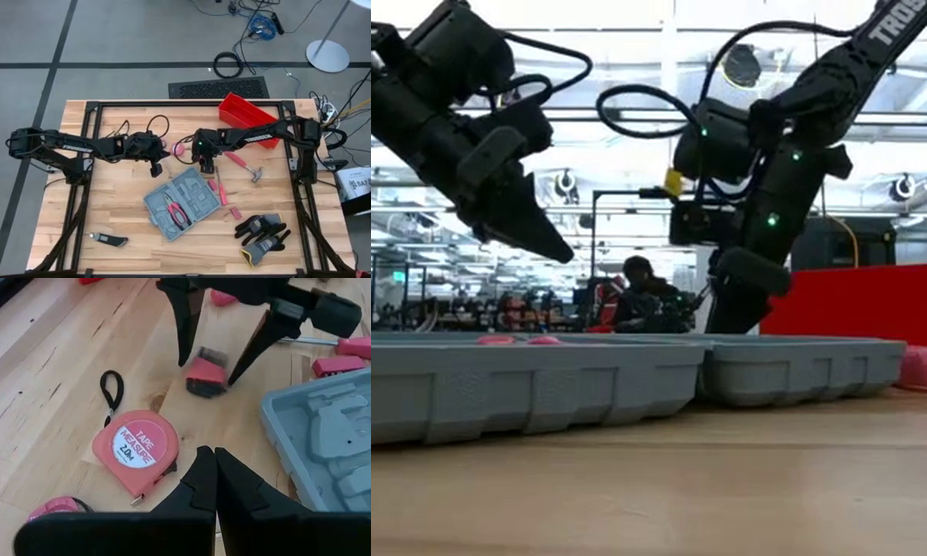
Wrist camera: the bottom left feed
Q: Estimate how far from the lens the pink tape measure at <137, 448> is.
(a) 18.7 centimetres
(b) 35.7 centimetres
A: a
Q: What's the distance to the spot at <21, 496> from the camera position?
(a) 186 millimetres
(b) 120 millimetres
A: a
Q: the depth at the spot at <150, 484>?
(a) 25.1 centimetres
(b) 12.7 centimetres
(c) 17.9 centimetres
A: c
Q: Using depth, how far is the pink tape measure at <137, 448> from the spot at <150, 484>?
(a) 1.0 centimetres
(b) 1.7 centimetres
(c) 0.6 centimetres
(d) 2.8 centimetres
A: d
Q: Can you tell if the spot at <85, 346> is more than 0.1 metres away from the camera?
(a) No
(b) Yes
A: b
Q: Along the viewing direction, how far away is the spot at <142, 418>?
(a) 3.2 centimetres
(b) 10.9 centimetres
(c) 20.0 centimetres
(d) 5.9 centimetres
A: c
